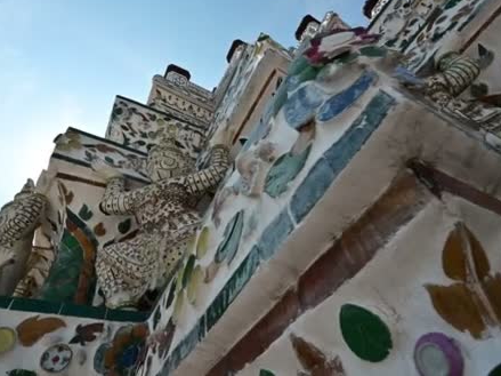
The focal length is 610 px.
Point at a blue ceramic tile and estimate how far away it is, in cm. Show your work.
Pixel: (358, 132)
Opposite edges: (331, 167), (389, 95)
Span in the image = sqrt((389 - 331)^2 + (167 - 95)^2) = 92 px
True span ≈ 17.5 cm
Depth = focal length * true span / span in the image = 610 * 17.5 / 92 = 116.0 cm
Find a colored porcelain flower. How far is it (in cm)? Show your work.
Pixel: (338, 45)
Opposite edges: (305, 55), (380, 36)
Span in the image = sqrt((380 - 305)^2 + (55 - 36)^2) = 77 px
True span ≈ 18.3 cm
Depth = focal length * true span / span in the image = 610 * 18.3 / 77 = 145.0 cm
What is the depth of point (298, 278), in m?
1.252
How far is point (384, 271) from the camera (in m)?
1.138
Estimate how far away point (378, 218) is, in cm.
115.3
